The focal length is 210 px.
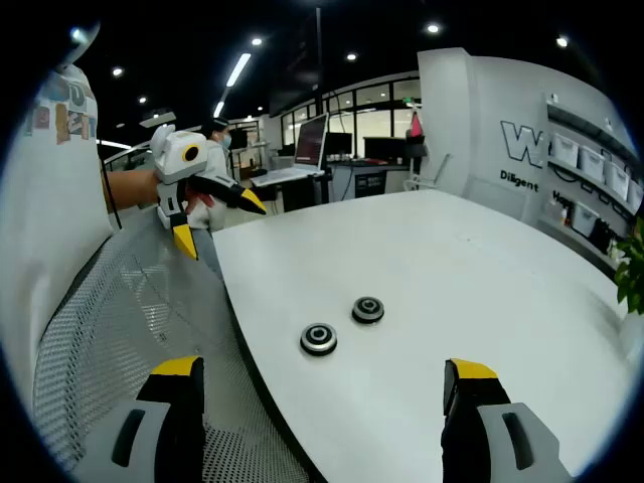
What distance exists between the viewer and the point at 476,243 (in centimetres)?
49.2

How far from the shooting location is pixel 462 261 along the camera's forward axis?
409mm

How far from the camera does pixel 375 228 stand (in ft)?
1.859

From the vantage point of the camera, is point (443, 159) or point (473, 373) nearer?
point (473, 373)

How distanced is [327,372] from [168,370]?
0.579 feet

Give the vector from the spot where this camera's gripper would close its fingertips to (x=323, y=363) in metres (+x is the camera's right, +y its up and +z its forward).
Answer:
(-0.005, -0.063, 0.098)

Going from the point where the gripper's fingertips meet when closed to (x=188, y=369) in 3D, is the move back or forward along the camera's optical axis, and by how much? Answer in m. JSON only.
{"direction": "back", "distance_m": 0.045}

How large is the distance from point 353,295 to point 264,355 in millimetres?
165

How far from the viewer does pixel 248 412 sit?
0.172 metres

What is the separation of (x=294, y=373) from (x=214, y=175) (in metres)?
0.291

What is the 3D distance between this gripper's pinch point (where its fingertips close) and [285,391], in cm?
11.6

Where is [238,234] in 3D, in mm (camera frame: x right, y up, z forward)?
(-238, 57, 557)

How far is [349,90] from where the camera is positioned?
3.129 m

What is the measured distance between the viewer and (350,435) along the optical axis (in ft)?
0.481

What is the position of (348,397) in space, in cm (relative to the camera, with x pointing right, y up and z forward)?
(2.5, -14.7, 18.4)

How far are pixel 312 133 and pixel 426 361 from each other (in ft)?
2.913

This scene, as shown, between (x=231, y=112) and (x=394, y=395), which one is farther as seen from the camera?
(x=231, y=112)

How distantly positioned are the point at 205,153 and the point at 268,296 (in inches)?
9.53

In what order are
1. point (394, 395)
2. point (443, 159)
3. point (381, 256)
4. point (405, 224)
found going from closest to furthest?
point (394, 395) < point (381, 256) < point (405, 224) < point (443, 159)

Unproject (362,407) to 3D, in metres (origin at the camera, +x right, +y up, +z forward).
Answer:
(0.038, -0.153, 0.173)

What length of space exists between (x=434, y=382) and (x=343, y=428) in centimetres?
11.2

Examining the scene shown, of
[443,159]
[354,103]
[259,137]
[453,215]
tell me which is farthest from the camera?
[259,137]

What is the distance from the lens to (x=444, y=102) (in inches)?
62.02

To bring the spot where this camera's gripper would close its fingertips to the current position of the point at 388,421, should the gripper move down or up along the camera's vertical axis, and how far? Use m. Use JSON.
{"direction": "down", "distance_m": 0.101}

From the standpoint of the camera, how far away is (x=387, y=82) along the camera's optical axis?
8.432 feet

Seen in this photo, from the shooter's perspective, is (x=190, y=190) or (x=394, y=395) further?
(x=190, y=190)

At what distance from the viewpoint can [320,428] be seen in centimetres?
15.5
